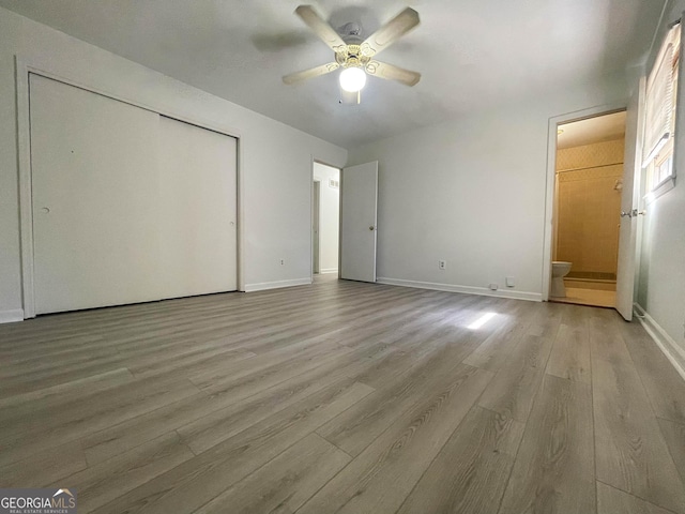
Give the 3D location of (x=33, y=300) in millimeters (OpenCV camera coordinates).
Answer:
(-2633, 370, 2275)

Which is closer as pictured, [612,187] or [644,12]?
[644,12]

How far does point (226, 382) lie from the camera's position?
4.05ft

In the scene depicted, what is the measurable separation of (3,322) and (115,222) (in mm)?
1118

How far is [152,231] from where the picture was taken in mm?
2926

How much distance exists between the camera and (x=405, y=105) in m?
3.40

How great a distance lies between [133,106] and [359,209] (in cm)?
329

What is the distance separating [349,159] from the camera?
16.8 ft

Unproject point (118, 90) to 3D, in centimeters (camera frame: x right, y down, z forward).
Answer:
(-221, -164, 263)

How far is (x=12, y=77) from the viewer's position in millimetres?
2146

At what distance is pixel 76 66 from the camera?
7.90ft

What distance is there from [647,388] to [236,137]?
430cm

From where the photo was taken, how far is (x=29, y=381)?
1.22 meters

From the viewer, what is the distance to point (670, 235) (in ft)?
5.75

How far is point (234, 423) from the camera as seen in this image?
954mm

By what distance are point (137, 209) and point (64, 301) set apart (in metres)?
1.05

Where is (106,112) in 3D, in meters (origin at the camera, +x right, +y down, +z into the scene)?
(-2.29, -1.40, 2.59)

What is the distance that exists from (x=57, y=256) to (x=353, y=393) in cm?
295

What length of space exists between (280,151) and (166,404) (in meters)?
3.76

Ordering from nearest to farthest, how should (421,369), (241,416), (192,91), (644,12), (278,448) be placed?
(278,448)
(241,416)
(421,369)
(644,12)
(192,91)

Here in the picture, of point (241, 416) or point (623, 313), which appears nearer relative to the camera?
point (241, 416)

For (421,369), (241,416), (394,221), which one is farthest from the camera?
(394,221)

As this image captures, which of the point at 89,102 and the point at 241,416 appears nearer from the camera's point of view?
the point at 241,416
